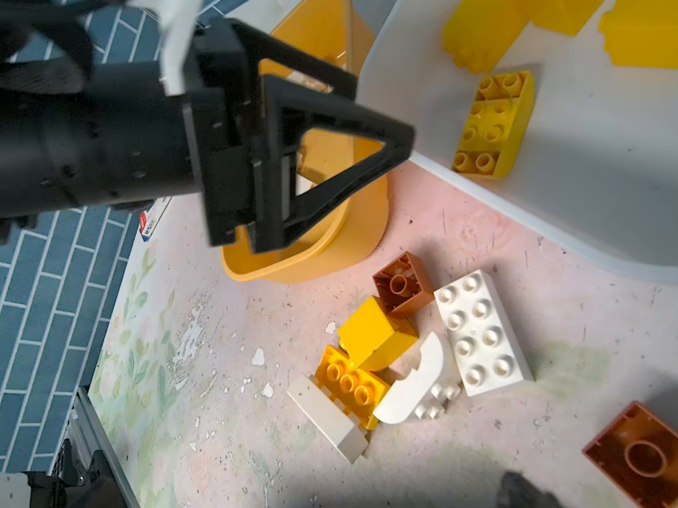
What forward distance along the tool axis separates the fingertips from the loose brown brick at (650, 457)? 50 mm or so.
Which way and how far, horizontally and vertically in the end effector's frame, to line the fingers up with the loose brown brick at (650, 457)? The gripper should go 150 mm to the right and 50 mm down.
